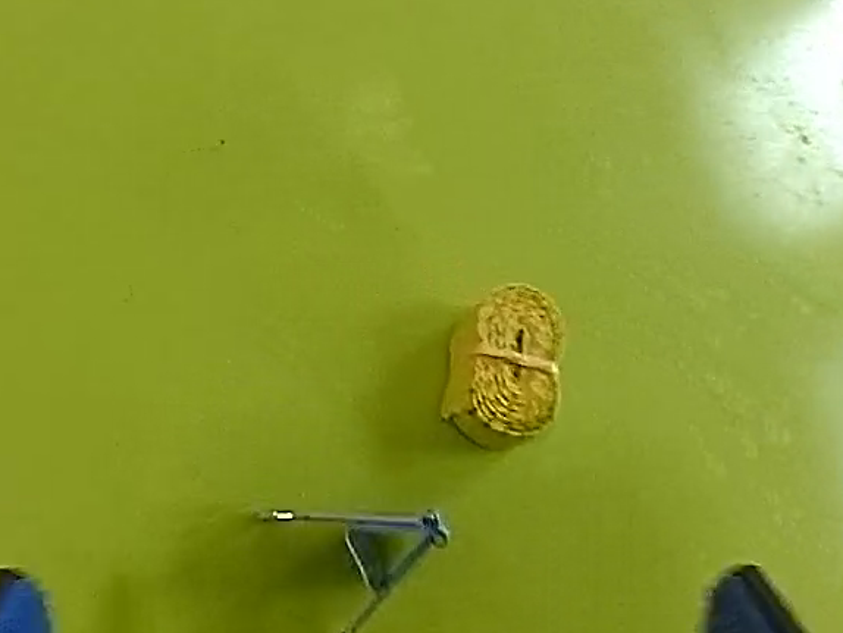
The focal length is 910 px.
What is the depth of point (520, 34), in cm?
20.7
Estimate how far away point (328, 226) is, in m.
0.178
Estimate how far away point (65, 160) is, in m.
0.166
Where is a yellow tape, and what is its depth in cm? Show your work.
Position in the image: (503, 382)
Opposite edges: (493, 446), (518, 285)
Apparent span = √((518 − 493)² + (446 − 285)²) = 163 px
Actual span ≈ 3.1 cm
Distance from the camera = focal length × actual span / apparent span = 910 × 3.1 / 163 = 17.3 cm
